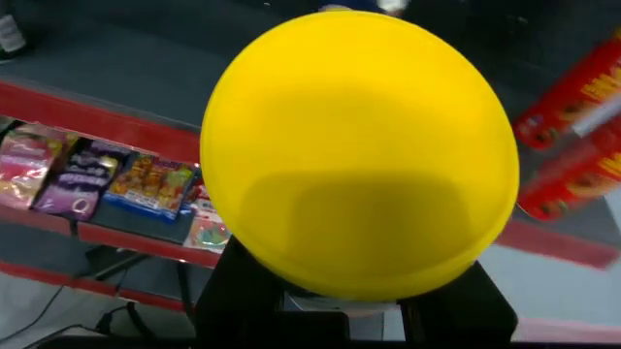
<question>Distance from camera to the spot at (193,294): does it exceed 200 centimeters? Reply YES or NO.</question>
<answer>NO</answer>
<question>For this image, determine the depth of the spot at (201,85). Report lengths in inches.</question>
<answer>Around 16.9 inches.</answer>
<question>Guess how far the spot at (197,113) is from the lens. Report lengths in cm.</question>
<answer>Somewhere near 40.1 centimeters.</answer>
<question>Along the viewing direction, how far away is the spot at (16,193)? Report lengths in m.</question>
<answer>I'd say 0.696 meters.</answer>
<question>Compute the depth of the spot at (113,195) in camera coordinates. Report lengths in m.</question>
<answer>0.716 meters, roughly.</answer>
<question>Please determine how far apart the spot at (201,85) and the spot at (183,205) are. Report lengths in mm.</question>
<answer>approx 402 millimeters</answer>
